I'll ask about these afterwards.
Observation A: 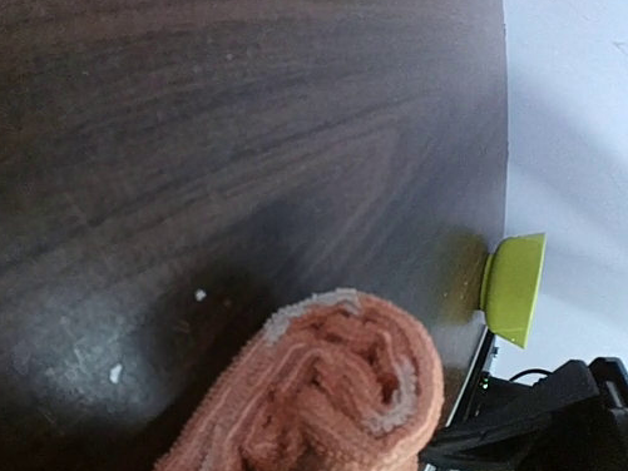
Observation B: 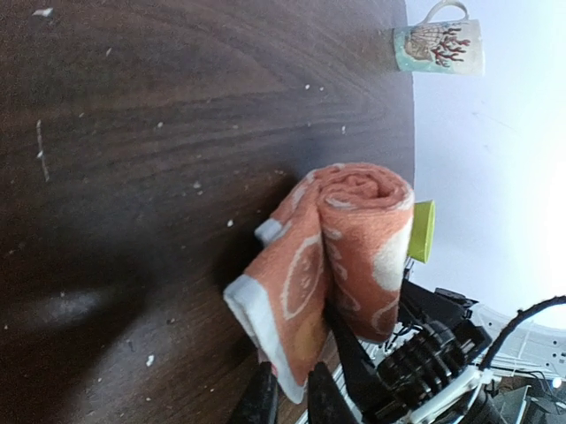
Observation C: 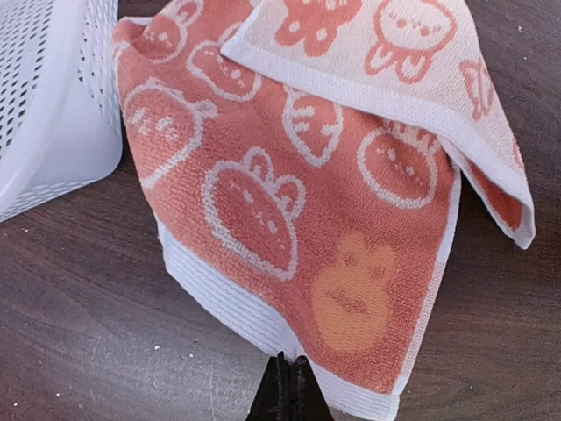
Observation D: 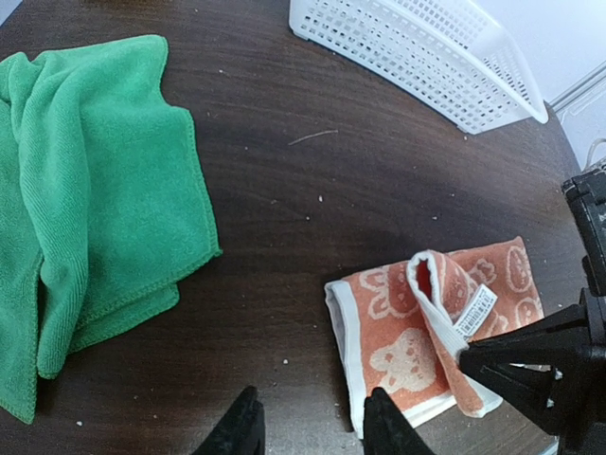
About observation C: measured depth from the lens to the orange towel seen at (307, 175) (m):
0.15
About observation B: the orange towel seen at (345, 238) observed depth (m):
0.16
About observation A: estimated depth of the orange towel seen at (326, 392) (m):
0.08
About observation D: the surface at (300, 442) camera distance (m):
0.18
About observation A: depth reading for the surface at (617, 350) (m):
0.49
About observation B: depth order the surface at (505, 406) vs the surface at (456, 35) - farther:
surface at (505, 406)
